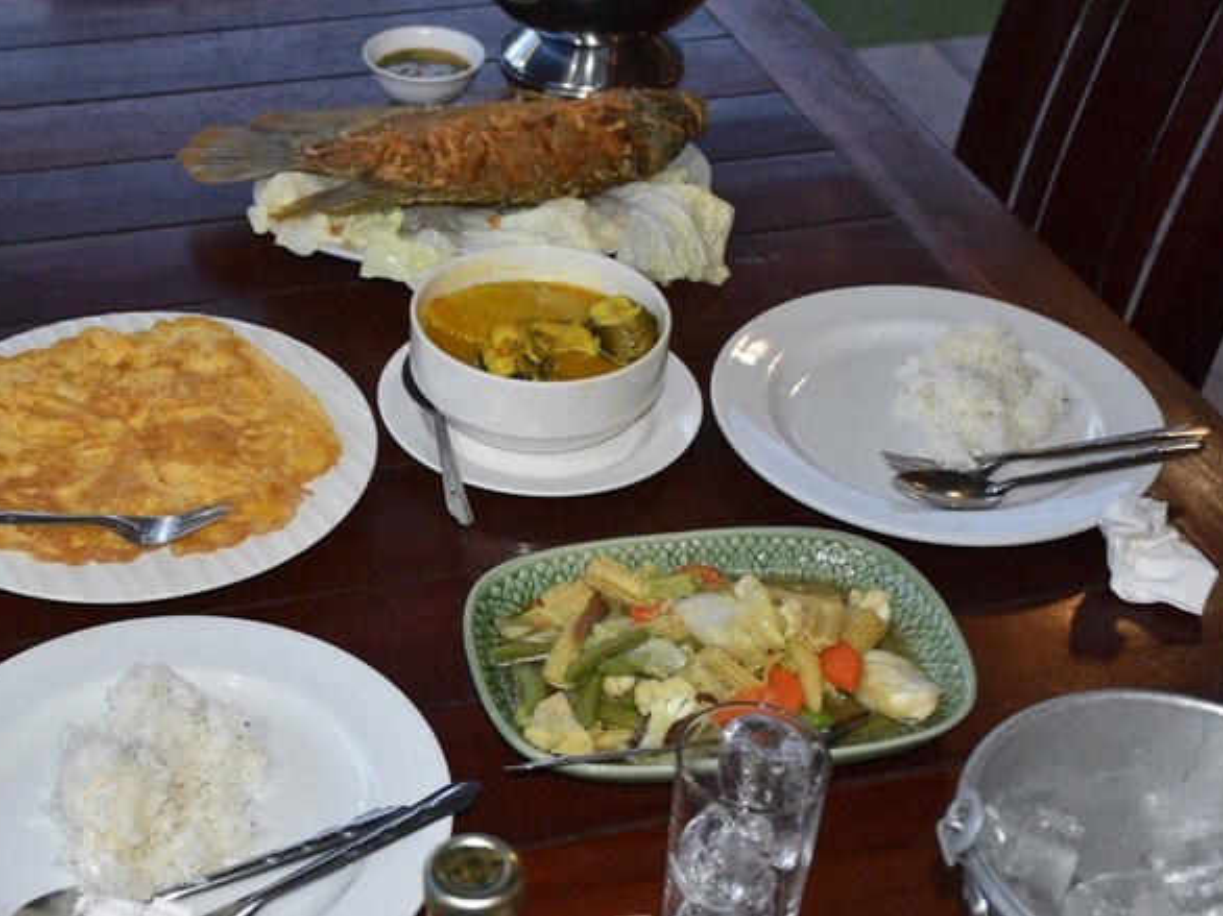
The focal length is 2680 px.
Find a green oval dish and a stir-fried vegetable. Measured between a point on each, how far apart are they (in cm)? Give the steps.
Green oval dish: at (737, 558), depth: about 132.3 cm
Stir-fried vegetable: at (693, 654), depth: about 126.0 cm
Gap across the image: about 5.0 cm
Depth gap = 132.3 - 126.0 = 6.3 cm
Straight-line distance = sqrt(gap across the image^2 + depth gap^2) = sqrt(5.0^2 + 6.3^2) = 8.0 cm
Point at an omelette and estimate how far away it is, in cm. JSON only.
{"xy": [126, 439], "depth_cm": 141.4}
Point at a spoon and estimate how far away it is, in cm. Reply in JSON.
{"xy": [245, 906], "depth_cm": 114.1}
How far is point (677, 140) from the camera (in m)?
1.669
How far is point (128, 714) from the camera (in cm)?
121.2
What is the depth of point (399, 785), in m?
1.203
